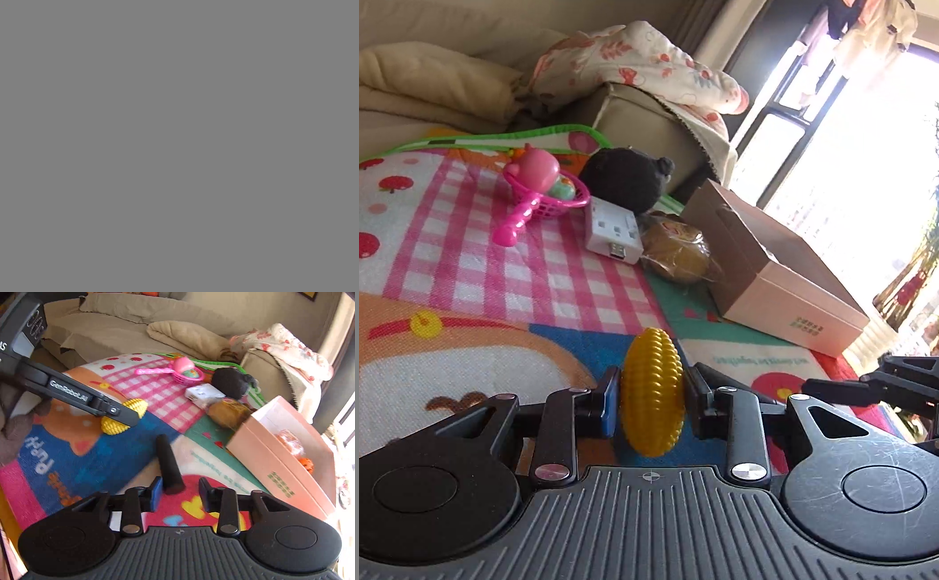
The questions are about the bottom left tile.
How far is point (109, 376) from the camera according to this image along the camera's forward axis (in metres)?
0.285

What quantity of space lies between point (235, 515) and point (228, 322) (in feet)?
3.810

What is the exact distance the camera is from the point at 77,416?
20.3cm

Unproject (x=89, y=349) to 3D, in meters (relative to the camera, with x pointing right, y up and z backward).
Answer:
(-0.529, 0.542, -0.753)

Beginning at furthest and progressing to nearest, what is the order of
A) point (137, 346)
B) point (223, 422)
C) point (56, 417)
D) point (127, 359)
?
1. point (137, 346)
2. point (127, 359)
3. point (223, 422)
4. point (56, 417)

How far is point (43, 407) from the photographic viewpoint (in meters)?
0.189

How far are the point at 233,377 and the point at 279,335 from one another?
0.336 m

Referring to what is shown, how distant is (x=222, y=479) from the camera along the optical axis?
208mm

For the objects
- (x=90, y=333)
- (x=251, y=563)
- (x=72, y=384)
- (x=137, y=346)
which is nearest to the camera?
(x=251, y=563)

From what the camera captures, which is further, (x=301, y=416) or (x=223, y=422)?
(x=301, y=416)

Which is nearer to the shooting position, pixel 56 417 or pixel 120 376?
pixel 56 417

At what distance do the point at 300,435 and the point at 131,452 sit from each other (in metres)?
0.352

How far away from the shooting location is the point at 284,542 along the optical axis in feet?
0.139

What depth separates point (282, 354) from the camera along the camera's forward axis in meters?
0.395

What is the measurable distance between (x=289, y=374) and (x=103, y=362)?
479mm

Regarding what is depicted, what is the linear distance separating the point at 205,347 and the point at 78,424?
615mm

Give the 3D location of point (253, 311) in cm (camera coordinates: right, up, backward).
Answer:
(54.6, 97.5, -85.1)

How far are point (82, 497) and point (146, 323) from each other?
1.398m

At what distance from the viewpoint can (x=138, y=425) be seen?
0.227 m

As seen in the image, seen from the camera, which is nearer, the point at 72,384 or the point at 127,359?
the point at 72,384

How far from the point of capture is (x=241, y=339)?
48.5cm

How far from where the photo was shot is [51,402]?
0.657 feet

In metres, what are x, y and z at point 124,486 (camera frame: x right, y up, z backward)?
(-0.059, -0.047, -0.164)
